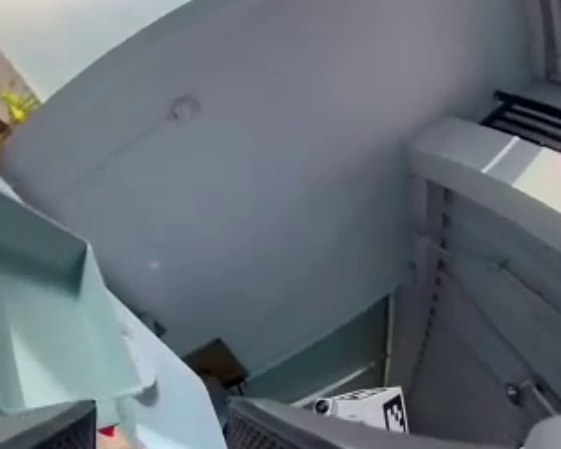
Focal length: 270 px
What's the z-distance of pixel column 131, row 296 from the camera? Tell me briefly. It's 130cm away.
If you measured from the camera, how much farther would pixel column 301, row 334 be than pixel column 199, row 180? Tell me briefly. Pixel column 301, row 334 sits 94cm further back.
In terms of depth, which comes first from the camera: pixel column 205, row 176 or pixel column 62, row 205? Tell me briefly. Pixel column 62, row 205 is the nearer one.
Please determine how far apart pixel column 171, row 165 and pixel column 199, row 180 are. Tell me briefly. Roughly 16cm.
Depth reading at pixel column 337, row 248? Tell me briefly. 194cm.
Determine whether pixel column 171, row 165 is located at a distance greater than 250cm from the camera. nope
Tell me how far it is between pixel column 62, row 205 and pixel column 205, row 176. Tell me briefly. Approximately 68cm.
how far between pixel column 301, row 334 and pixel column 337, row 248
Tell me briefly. That's roughly 78cm.
